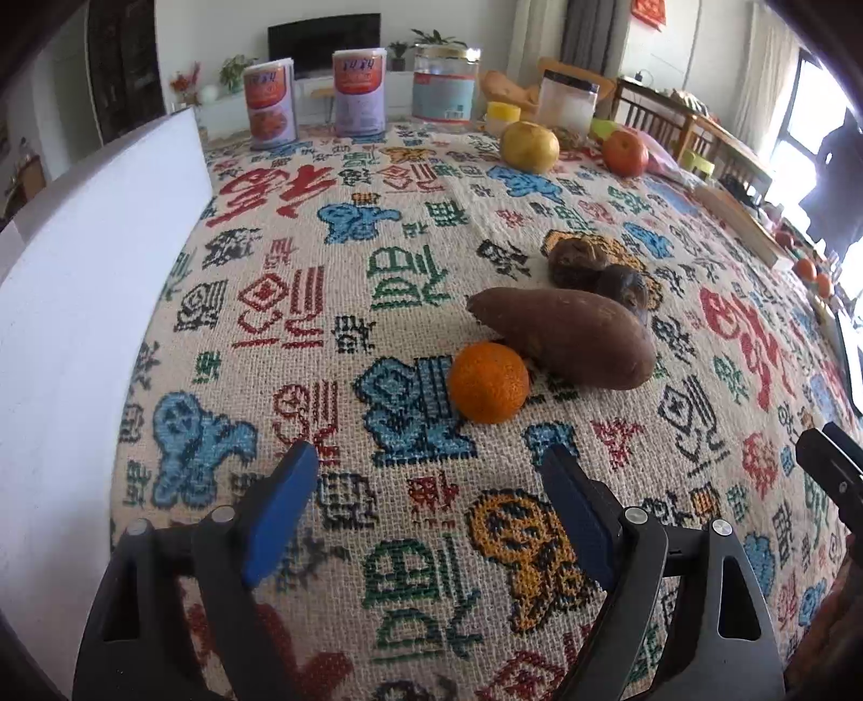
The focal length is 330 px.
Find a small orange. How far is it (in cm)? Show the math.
Pixel: (488, 382)
Edge pixels: (469, 420), (506, 346)
Apparent span = √((506 − 469)² + (420 − 346)²) = 83 px
Physical span ≈ 3.2 cm
Distance from the camera = focal length × physical span ÷ apparent span = 330 × 3.2 ÷ 83 = 12.7 cm
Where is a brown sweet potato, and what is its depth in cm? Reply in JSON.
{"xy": [567, 334], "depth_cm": 12.8}
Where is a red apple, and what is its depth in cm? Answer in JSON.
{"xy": [625, 152], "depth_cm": 31.2}
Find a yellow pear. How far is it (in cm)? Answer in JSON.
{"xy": [528, 145], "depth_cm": 26.6}
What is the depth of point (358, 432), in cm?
12.7
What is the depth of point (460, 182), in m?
0.261
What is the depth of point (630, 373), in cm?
12.6
